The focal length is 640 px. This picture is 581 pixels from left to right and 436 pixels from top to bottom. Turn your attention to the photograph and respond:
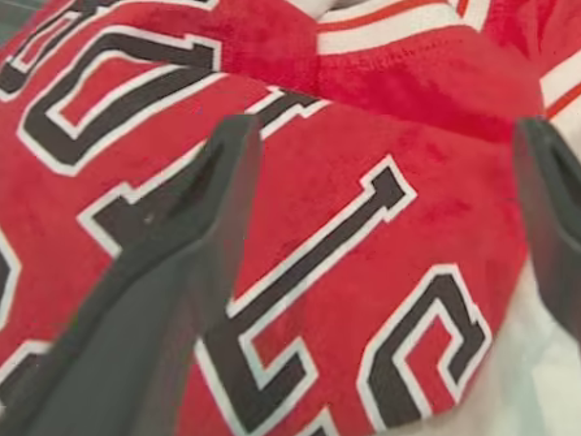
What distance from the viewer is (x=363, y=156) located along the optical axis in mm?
150

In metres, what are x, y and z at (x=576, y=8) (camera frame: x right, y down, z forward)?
(0.095, -0.069, 0.193)

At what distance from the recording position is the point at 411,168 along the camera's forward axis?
0.501 ft

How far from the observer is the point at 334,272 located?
0.469 feet

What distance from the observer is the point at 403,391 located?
0.13m

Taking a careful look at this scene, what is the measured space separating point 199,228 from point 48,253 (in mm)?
70

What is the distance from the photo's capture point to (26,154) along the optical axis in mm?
143

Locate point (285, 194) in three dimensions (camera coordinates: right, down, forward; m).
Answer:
(-0.001, -0.006, 0.145)

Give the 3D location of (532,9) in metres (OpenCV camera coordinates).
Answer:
(0.078, -0.067, 0.190)

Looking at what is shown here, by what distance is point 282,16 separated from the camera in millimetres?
161

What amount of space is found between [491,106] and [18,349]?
12.0 centimetres

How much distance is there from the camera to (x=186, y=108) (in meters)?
0.14

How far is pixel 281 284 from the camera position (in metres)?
0.14

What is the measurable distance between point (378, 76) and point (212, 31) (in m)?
0.05

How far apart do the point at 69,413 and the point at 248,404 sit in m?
0.07

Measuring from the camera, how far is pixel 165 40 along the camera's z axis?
143 millimetres
